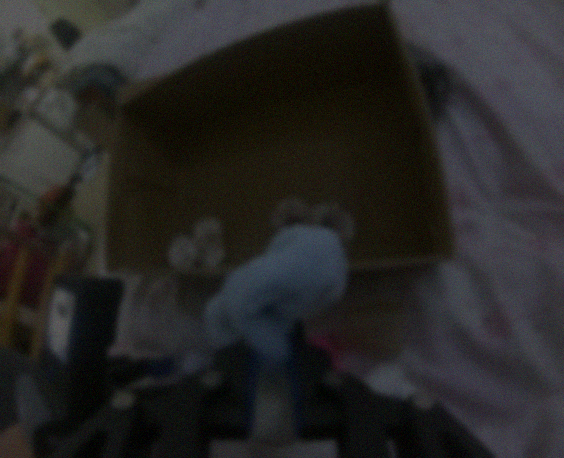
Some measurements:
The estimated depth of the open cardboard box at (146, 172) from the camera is 0.289 metres.
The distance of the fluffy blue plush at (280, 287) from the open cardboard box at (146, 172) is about 0.260 metres.
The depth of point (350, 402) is 0.063 metres.
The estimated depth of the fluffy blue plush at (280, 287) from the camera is 0.095 metres.
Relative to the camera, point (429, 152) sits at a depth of 0.149 metres.
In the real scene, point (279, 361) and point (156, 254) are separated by 0.241 metres, point to point.
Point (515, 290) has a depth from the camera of 0.148 metres.
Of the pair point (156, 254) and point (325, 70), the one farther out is point (156, 254).
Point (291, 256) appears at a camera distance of 0.098 metres.
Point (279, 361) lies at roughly 0.094 metres from the camera.
